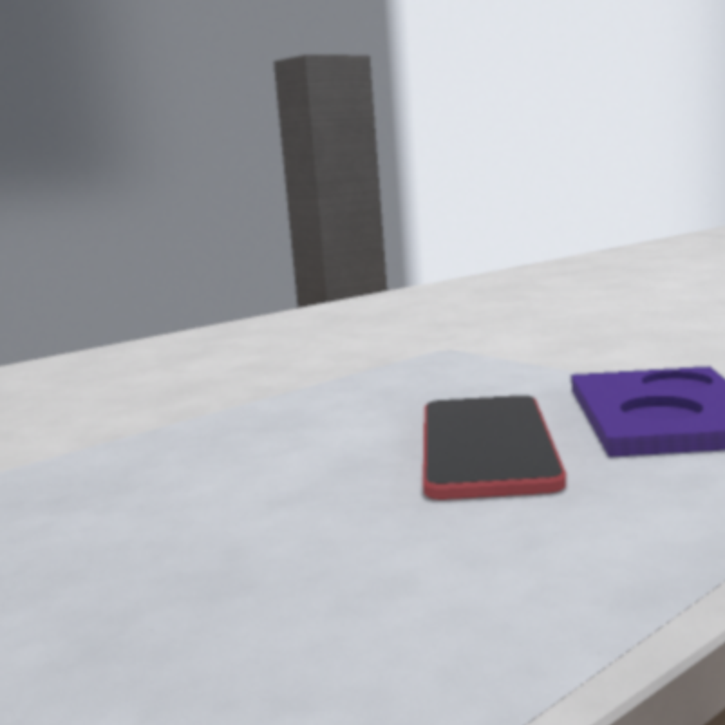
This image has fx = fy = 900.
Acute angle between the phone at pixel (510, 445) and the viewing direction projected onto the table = 5 degrees
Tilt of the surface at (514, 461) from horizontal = 0 degrees
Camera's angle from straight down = 76 degrees
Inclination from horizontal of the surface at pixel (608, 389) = 0 degrees
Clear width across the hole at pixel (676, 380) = 1.7 inches
